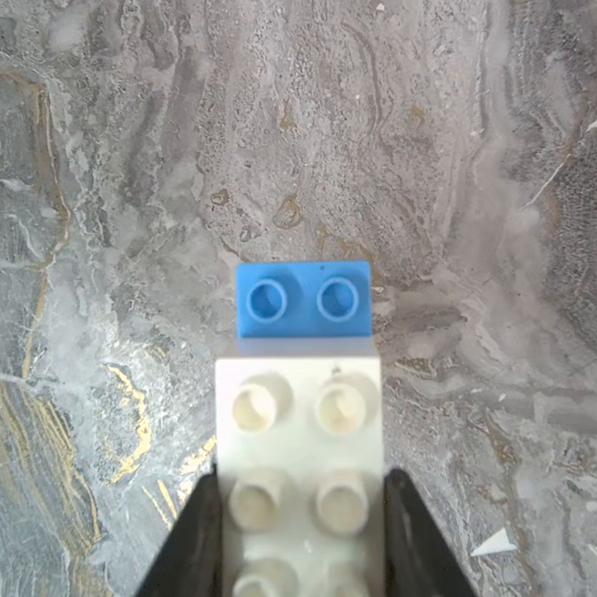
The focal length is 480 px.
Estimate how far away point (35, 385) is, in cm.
23.2
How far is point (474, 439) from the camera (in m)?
0.22
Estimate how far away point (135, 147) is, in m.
0.23
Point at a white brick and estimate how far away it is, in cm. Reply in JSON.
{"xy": [299, 400], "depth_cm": 9.0}
